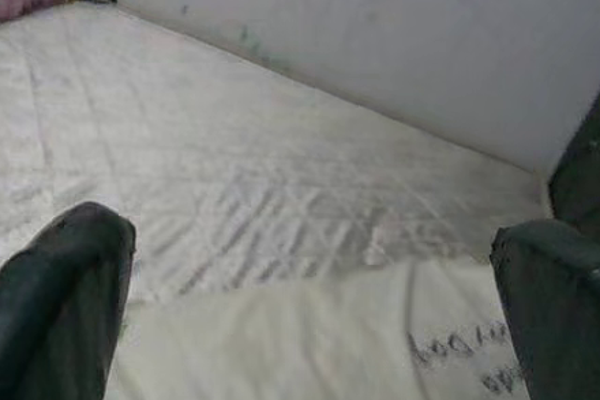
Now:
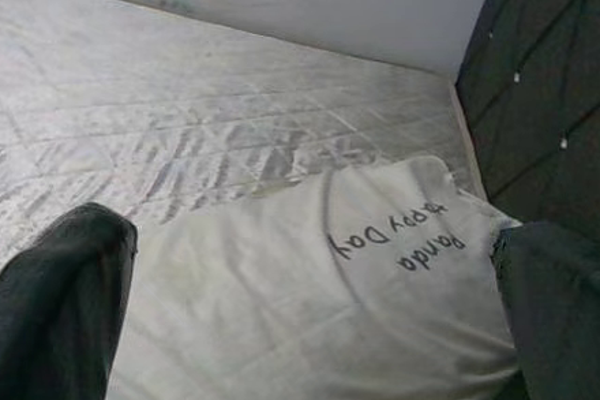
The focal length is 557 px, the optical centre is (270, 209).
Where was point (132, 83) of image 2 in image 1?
[225, 134]
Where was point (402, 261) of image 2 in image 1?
[486, 380]
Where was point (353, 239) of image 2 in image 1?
[436, 345]
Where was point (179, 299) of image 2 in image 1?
[248, 378]
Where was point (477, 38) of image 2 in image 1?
[580, 143]
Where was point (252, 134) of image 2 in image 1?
[334, 204]
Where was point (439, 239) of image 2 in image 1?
hidden
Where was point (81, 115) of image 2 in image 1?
[172, 157]
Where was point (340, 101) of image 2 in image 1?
[426, 184]
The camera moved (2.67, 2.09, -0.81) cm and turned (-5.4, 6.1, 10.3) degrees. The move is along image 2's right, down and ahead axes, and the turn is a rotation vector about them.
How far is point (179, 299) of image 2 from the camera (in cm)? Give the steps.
In image 1: (248, 378)
Lens distortion: small
Without the rotation = (248, 378) rotated by (5.4, -6.1, -10.3) degrees = (215, 330)
Shift in x = 215 − 179 = 36 px
Pixels from centre = 215 − 270 = -55 px
Depth = (focal length × move right − pixels from centre × move ahead) ÷ shift = (557 × 2.67 − (-55) × (-0.81)) ÷ 36 = (1487.19 − 44.55) ÷ 36 = 1442.64 ÷ 36 = 40.1 cm
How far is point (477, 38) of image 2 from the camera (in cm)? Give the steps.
In image 1: (580, 143)
Lens distortion: small
Without the rotation = (580, 143) rotated by (5.4, -6.1, -10.3) degrees = (491, 46)
Shift in x = 491 − 477 = 14 px
Pixels from centre = 491 − 270 = 221 px
Depth = (focal length × move right − pixels from centre × move ahead) ÷ shift = (557 × 2.67 − 221 × (-0.81)) ÷ 14 = (1487.19 − (-179.01)) ÷ 14 = 1666.2 ÷ 14 = 119.0 cm
